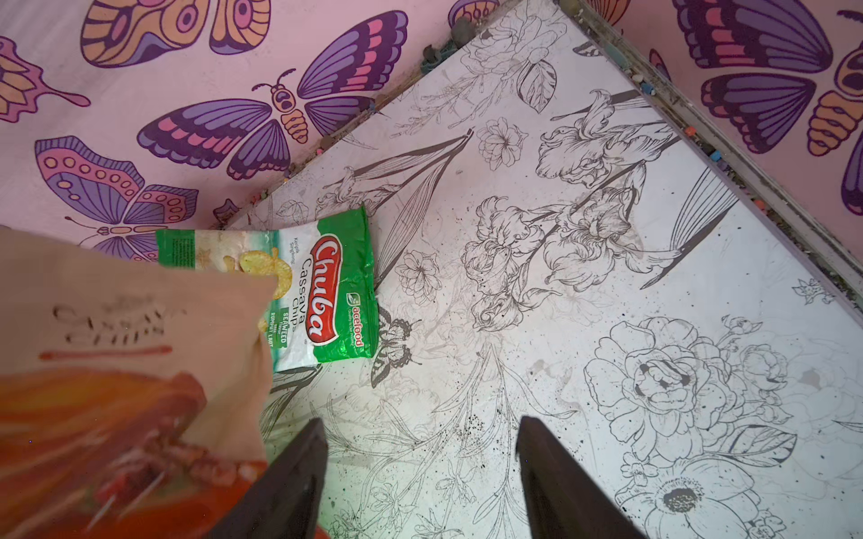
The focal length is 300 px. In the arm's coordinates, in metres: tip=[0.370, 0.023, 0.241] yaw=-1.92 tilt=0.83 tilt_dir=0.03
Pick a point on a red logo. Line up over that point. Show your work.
Red logo: at (322, 333)
Where the gripper would land: (513, 386)
Offset right in the image ~ -0.219 m
Offset up in the image ~ 0.050 m
Image right, in the arm's axes = (cos(yaw), sin(yaw)) = (cos(-1.92), sin(-1.92)) = (-0.342, -0.940)
Image up, in the arm's axes = (-sin(yaw), cos(yaw)) = (0.940, -0.342)
Move = offset right * image right + offset up * image up = -0.219 * (-0.342, -0.940) + 0.050 * (0.940, -0.342) = (0.122, 0.189) m
Goal = tip + move = (0.370, 0.023) + (0.122, 0.189) = (0.492, 0.212) m
Length of the move = sqrt(0.122**2 + 0.189**2) = 0.225 m
Already lined up (within 0.02 m)? 0.225 >= 0.02, so no
